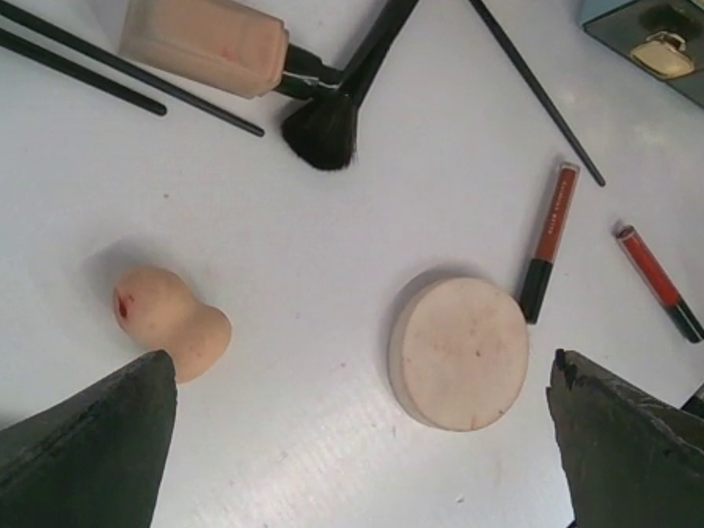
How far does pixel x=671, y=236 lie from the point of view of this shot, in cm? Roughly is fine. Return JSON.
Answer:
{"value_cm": 47}
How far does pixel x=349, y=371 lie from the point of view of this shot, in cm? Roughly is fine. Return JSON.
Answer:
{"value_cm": 36}
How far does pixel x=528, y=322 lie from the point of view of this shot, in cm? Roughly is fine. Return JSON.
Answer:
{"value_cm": 40}
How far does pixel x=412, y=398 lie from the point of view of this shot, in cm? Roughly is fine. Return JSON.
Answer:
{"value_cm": 36}
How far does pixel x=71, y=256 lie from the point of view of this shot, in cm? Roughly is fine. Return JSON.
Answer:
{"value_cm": 30}
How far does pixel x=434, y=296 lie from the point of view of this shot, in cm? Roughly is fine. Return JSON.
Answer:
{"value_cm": 37}
